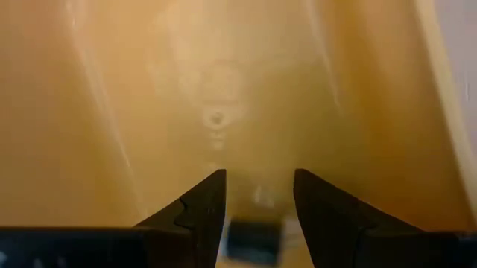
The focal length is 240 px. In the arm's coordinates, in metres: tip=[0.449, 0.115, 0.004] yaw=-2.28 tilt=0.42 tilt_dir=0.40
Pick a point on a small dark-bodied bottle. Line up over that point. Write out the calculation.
Small dark-bodied bottle: at (253, 240)
Going straight down, the gripper lands at: (263, 177)
Offset right in the image: about -0.002 m
Offset up in the image: about -0.030 m
Image right, in the arm's axes = (cos(yaw), sin(yaw)) = (cos(-2.28), sin(-2.28)) = (-0.651, -0.759)
Image up, in the arm's axes = (-sin(yaw), cos(yaw)) = (0.759, -0.651)
Move = offset right * image right + offset up * image up = -0.002 * (-0.651, -0.759) + (-0.030) * (0.759, -0.651) = (-0.021, 0.021) m
New position = tip + move = (0.449, 0.115) + (-0.021, 0.021) = (0.428, 0.136) m
Distance to move = sqrt((-0.021)^2 + 0.021^2) = 0.030 m
Already lined up (within 0.02 m)? 0.030 >= 0.02, so no
